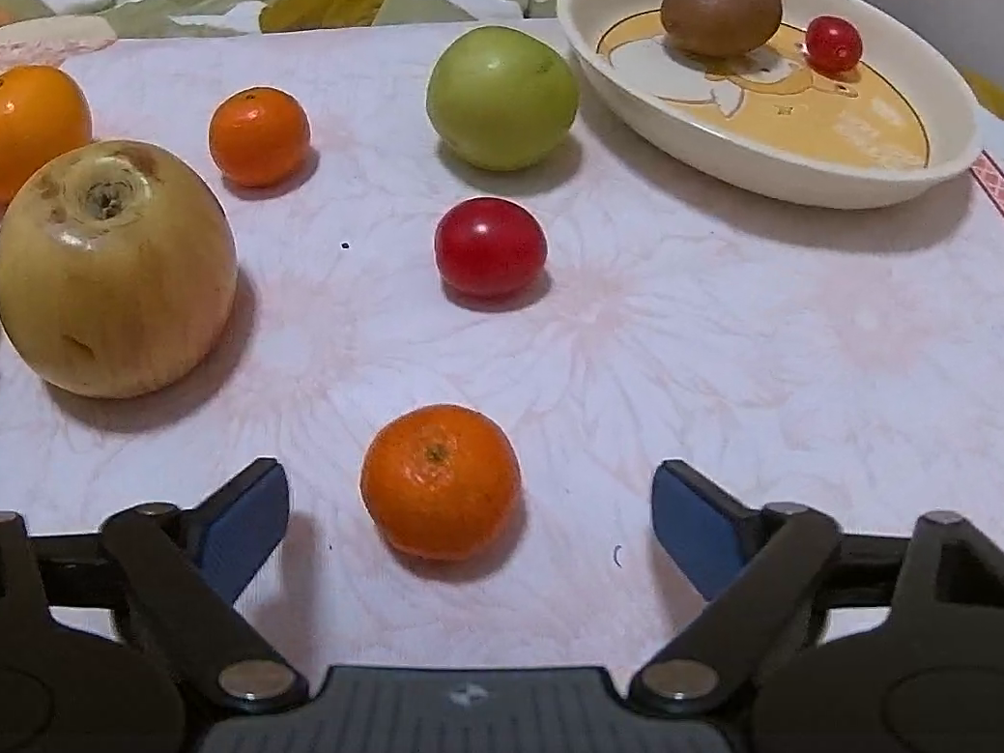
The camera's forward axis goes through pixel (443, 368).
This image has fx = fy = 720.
With the camera at the origin and axes x right, y down, z forward, what are the coordinates of the green apple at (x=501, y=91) in cm?
(1.2, -6.9, 23.4)
Express the location of the brown kiwi relative to the camera as a 3D vector in cm, with the axes being x right, y down, z forward.
(11.8, -13.4, 29.8)
